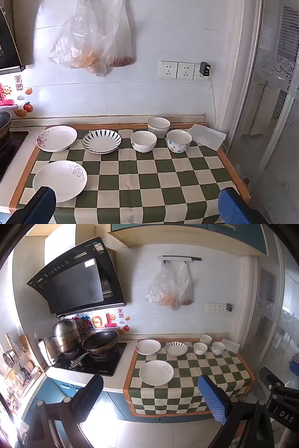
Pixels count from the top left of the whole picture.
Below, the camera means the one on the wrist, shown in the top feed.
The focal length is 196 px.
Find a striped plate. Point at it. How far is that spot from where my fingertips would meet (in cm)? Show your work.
Where the fingertips would meet: pixel (139, 185), depth ≈ 12.9 cm
Striped plate: pixel (101, 141), depth ≈ 90.4 cm
Ahead = object depth - fingertip depth = 90.4 - 12.9 = 77.5 cm
Right of the fingertips ≈ -17.0 cm
Down from the fingertips ≈ 1.1 cm
Total distance = sqrt(ahead^2 + right^2 + down^2) = sqrt(77.5^2 + (-17.0)^2 + 1.1^2) = 79.4 cm
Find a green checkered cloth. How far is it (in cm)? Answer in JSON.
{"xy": [138, 196], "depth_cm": 64.6}
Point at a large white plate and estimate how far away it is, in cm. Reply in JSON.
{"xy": [60, 181], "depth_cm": 68.0}
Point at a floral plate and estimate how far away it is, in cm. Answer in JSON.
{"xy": [57, 138], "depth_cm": 91.5}
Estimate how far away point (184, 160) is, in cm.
81.3
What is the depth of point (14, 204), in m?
0.562
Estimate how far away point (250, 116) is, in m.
0.801
